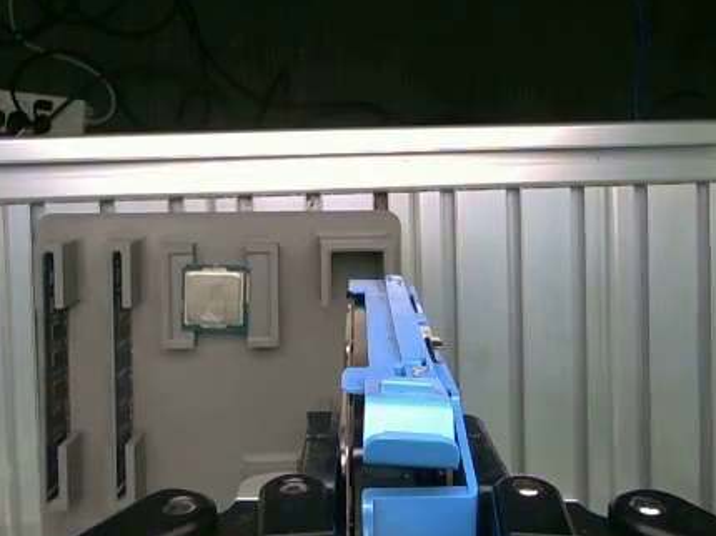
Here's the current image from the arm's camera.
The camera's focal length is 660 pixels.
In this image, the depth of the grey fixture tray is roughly thirty-eight centimetres.
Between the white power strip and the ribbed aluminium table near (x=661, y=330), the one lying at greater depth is the white power strip.
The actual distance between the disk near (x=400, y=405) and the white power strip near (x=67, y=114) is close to one hundred twenty-one centimetres.
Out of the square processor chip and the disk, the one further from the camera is the square processor chip.
